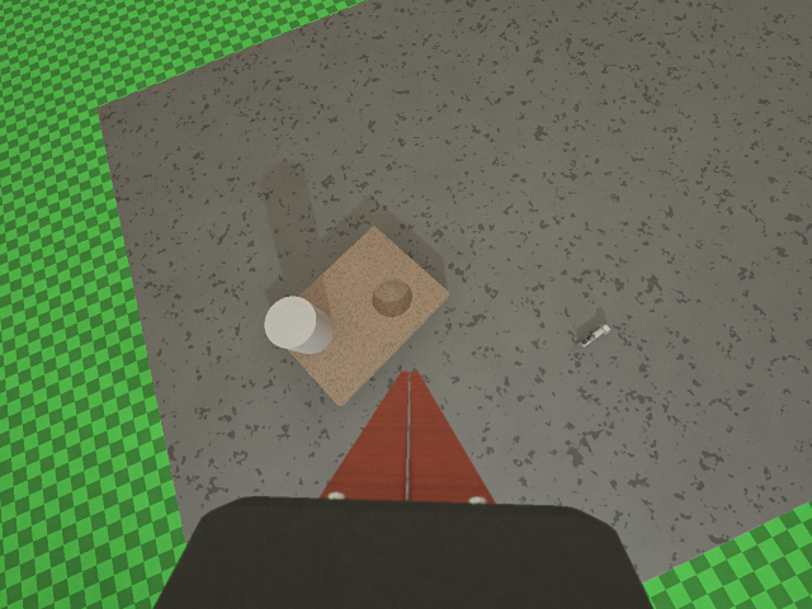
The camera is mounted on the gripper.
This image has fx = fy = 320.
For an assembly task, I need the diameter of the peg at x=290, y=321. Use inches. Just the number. 1.7
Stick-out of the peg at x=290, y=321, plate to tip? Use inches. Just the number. 1.9
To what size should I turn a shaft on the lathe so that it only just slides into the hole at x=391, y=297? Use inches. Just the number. 1.6
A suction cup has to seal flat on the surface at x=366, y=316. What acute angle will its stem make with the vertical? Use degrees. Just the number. 0
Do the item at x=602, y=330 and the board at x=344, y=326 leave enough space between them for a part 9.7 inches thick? no
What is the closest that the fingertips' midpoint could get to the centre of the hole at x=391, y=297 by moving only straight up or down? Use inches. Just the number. 3.3
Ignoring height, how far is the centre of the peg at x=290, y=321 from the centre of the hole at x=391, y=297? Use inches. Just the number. 3.3
